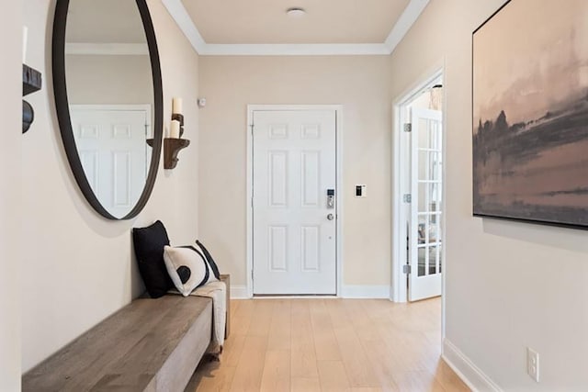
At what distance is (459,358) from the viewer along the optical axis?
2.39m

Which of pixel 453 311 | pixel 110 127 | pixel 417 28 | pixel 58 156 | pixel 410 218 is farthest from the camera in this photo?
pixel 410 218

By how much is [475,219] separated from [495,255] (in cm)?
26

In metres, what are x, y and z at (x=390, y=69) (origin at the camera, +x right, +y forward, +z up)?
(0.96, 4.04, 1.26)

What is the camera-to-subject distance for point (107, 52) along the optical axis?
6.47 feet

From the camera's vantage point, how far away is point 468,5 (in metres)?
2.27

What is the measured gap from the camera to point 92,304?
1.86 m

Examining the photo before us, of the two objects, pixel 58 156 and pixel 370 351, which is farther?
pixel 370 351

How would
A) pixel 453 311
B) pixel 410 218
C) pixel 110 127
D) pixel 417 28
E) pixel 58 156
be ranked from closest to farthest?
1. pixel 58 156
2. pixel 110 127
3. pixel 453 311
4. pixel 417 28
5. pixel 410 218

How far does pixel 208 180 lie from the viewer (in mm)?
4070

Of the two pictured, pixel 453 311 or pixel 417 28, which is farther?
pixel 417 28

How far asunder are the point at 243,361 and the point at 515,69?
86.9 inches

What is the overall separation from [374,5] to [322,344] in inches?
102

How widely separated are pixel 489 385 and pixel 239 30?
10.7ft

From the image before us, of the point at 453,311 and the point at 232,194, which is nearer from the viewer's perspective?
the point at 453,311

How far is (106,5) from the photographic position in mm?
1994

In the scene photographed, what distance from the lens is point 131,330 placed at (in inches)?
71.4

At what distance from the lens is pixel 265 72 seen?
13.3 feet

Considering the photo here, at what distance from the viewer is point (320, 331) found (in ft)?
10.2

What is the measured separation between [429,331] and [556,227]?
186cm

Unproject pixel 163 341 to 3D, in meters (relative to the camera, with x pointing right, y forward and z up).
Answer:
(-0.54, 1.68, -0.60)

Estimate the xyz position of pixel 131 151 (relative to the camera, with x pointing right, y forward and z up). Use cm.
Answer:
(-90, 226, 24)

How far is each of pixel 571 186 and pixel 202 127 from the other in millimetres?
3314
